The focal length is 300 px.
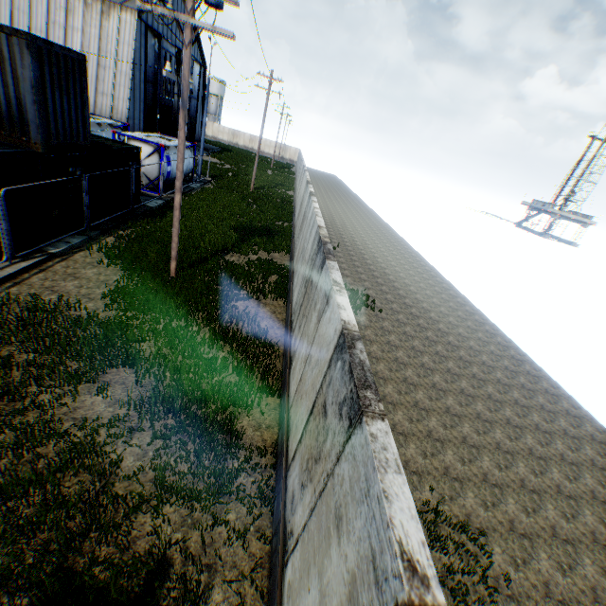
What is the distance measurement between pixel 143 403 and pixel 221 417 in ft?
5.22

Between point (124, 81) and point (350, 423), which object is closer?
point (350, 423)

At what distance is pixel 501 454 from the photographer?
25.8 ft

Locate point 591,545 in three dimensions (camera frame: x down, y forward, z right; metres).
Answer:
(5.03, 6.27, 5.97)

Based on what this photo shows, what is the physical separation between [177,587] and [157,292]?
7773 millimetres

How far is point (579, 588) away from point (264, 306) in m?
9.99

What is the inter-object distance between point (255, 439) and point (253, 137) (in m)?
77.6

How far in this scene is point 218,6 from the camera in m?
7.73

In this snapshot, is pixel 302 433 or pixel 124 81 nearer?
pixel 302 433

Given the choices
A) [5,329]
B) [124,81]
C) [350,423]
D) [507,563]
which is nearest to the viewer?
[350,423]

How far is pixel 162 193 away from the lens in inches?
751

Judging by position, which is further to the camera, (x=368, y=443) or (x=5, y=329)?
(x=5, y=329)

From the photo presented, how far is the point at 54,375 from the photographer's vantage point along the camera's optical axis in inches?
253

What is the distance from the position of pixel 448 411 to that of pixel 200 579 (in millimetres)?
7325

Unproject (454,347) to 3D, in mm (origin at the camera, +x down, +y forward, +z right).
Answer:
(1832, 12344, 6153)

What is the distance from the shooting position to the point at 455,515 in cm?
607

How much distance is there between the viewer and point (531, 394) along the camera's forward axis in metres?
10.8

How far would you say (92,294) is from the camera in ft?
30.0

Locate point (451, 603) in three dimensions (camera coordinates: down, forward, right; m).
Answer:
(4.73, 4.77, 2.33)

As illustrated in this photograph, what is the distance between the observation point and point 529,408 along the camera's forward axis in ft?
32.8

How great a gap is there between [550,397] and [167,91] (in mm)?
45794

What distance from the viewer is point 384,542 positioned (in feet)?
5.89

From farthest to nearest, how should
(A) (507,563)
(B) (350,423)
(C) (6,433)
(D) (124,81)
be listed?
(D) (124,81) → (A) (507,563) → (C) (6,433) → (B) (350,423)
